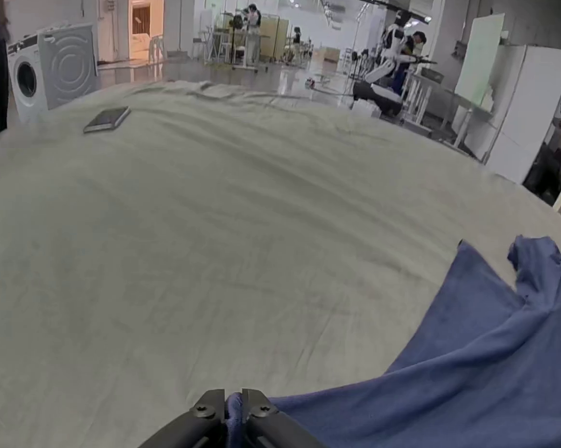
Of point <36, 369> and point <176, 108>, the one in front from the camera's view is point <36, 369>.
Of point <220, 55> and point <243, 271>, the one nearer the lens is point <243, 271>.
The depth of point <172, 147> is 397 millimetres.
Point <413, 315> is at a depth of 225 millimetres.
